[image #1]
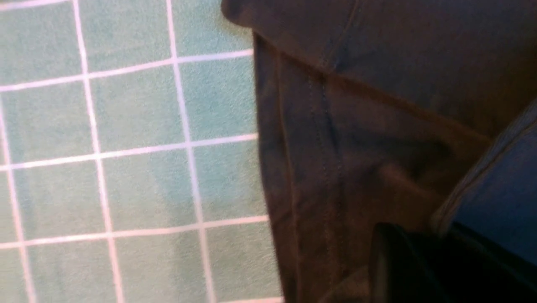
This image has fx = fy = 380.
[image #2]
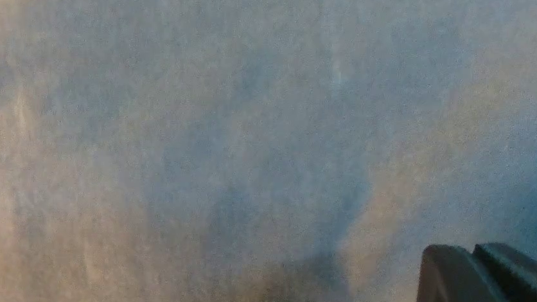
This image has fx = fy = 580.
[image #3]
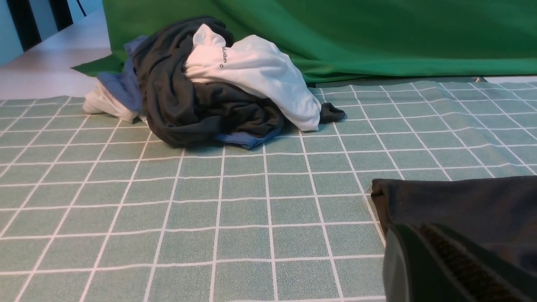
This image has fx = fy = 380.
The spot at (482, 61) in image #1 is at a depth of 6.2 in.
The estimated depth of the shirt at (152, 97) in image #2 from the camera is 5.4 in.
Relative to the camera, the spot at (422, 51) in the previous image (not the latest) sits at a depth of 5.6 in.
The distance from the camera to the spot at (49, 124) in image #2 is 5.3 in.
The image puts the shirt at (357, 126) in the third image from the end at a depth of 6.6 in.
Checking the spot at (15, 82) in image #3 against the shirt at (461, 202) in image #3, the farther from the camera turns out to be the spot at (15, 82) in image #3.
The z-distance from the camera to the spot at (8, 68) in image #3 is 27.1 in.
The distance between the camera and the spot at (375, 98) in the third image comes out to 22.0 in.
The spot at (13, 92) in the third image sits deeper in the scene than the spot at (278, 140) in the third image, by 5.4 in.
